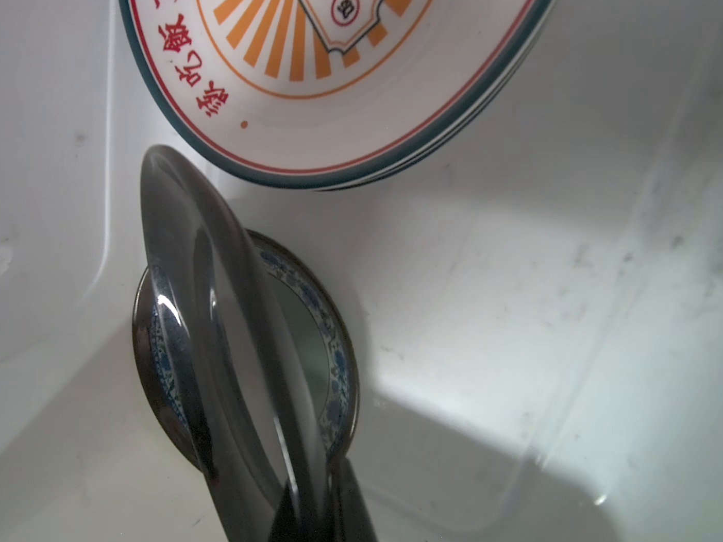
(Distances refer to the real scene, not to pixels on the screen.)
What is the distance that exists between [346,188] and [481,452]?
0.440 feet

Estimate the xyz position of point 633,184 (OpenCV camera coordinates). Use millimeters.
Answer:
(96, -29, 138)

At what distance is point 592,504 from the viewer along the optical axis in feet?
0.522

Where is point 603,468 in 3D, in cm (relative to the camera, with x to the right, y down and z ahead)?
(9.9, 7.7, 15.6)

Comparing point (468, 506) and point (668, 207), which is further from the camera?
point (468, 506)

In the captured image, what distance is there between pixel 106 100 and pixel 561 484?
0.274 metres

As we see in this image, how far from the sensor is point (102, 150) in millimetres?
166

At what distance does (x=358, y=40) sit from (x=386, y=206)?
6.3 centimetres

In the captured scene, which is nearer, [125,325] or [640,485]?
[640,485]

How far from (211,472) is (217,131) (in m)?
0.144

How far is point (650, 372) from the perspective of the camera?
14.5 cm

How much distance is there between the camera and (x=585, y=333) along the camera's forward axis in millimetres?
150

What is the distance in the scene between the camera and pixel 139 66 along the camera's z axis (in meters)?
0.149

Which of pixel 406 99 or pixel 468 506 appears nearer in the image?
pixel 406 99

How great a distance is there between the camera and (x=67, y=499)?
17.3 cm

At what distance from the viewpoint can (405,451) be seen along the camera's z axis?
184 millimetres

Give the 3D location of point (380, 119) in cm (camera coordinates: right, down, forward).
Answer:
(0.6, -5.3, 13.2)

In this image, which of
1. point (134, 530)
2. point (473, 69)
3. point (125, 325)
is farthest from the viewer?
point (125, 325)

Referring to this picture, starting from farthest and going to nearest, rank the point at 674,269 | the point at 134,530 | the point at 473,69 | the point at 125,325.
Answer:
1. the point at 125,325
2. the point at 134,530
3. the point at 674,269
4. the point at 473,69

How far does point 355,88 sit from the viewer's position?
5.38 inches

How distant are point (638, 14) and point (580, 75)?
0.83 inches

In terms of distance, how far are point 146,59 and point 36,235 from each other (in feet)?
0.306

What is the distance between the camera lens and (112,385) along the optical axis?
202 millimetres
